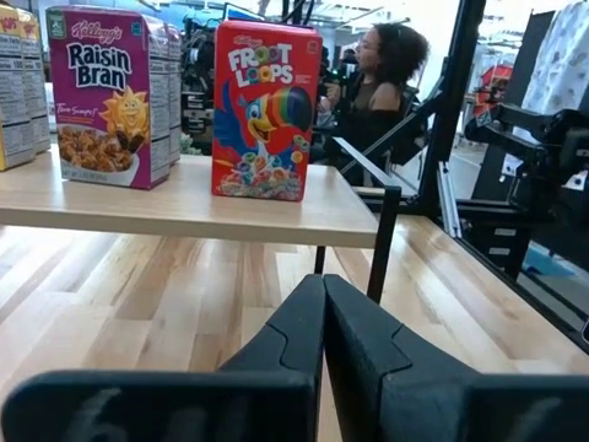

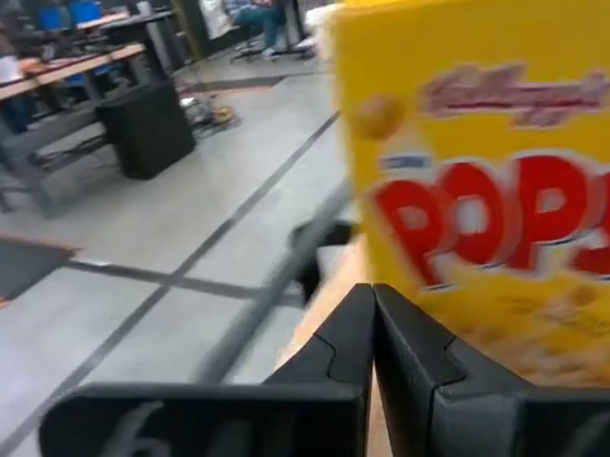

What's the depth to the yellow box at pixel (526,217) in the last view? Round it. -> Looks like 8cm.
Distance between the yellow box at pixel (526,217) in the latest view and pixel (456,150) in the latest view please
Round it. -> roughly 2cm
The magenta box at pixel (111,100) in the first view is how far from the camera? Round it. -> Estimated at 27cm.
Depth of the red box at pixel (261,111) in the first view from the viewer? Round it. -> About 29cm from the camera.
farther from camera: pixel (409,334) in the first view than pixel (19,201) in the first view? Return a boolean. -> false
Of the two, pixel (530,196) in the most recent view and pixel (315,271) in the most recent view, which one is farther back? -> I'd go with pixel (315,271) in the most recent view.
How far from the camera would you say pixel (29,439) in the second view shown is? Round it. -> Looks like 139cm.
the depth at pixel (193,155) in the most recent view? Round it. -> 328cm.
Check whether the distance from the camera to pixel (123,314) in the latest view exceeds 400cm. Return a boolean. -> false
